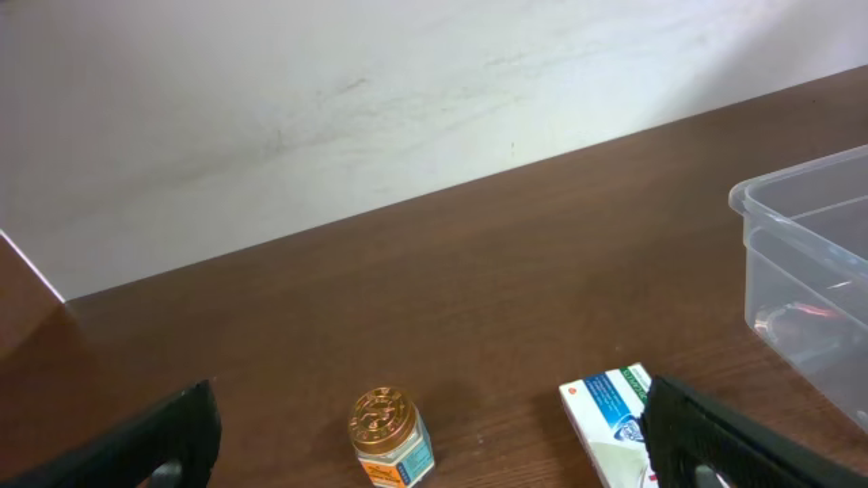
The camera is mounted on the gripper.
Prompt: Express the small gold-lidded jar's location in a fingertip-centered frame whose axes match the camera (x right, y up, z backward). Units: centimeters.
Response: (-2.4, -7.1, -14.0)

